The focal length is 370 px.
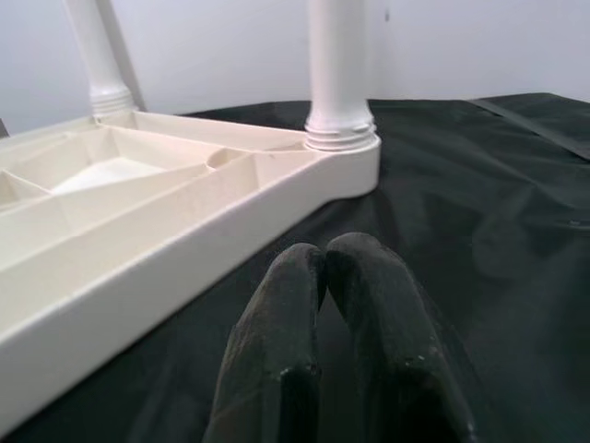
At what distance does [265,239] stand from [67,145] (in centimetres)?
28.7

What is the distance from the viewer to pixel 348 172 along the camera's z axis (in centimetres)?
22.9

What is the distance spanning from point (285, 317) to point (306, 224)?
0.15 m

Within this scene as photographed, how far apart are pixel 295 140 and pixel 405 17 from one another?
0.799 feet

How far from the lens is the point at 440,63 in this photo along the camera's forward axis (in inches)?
16.42

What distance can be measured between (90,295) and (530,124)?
14.38 inches

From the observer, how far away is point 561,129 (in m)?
0.31

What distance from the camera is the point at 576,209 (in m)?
0.20

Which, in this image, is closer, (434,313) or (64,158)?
(434,313)

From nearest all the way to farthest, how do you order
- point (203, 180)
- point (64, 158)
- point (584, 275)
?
point (584, 275), point (203, 180), point (64, 158)

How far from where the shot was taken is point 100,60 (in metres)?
0.44

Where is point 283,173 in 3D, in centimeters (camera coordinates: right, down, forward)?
(-0.7, -2.7, 24.0)

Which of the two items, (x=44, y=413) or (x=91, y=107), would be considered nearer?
(x=44, y=413)

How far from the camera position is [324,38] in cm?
21.2

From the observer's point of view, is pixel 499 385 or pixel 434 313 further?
pixel 499 385

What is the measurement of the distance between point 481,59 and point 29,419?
0.47 meters

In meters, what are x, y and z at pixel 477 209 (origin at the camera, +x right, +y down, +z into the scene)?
(0.103, -0.003, 0.209)

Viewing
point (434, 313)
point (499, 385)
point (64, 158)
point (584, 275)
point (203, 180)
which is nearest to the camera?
point (434, 313)

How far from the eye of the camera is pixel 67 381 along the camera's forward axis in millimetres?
136

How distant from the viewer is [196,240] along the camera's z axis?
0.17 meters

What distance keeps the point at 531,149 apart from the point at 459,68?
179mm

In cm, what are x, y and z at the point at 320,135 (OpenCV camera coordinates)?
(1.6, -5.0, 23.3)

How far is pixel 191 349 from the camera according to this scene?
0.483 ft
